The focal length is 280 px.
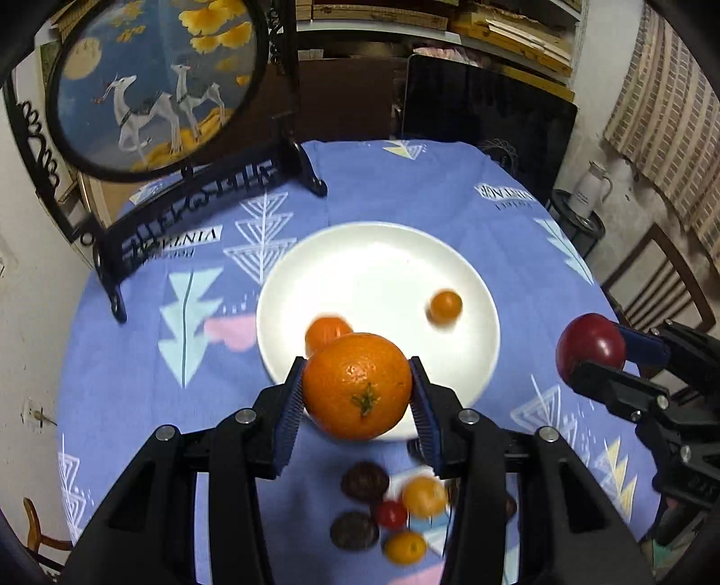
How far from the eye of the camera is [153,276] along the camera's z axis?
32.6 centimetres

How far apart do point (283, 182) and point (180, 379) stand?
37.1 centimetres

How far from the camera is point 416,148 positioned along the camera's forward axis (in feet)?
1.815

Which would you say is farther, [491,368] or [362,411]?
[491,368]

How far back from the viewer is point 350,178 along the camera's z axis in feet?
1.533

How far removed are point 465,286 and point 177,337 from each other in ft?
1.157

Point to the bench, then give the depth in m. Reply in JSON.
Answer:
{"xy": [518, 252], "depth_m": 0.373}

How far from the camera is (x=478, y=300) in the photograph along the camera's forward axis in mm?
299

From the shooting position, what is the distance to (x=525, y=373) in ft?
0.889

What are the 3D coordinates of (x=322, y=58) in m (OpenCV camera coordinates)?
(-0.127, -0.893, 0.750)

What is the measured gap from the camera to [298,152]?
15.55 inches

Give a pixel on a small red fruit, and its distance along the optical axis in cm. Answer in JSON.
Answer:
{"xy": [392, 514], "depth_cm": 17.4}

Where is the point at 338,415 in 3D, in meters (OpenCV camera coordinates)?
(-0.006, 0.042, 0.089)

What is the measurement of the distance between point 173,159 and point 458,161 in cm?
54.0

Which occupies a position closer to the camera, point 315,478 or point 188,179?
point 315,478

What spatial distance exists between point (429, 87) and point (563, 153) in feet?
2.917

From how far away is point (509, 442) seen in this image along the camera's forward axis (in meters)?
0.065

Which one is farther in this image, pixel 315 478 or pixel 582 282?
pixel 582 282

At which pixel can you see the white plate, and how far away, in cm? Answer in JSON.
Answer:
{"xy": [378, 252], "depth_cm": 34.9}

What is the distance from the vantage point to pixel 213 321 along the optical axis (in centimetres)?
29.3
